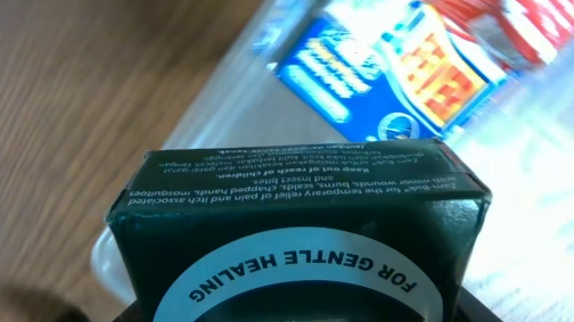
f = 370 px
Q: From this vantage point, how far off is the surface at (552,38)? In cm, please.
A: 16.2 cm
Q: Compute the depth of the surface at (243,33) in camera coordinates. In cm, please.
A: 24.1 cm
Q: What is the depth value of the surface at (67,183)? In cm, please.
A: 28.8 cm
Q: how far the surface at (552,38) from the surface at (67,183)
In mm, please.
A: 324 mm
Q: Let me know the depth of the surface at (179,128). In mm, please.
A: 264 mm
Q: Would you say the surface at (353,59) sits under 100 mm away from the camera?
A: no
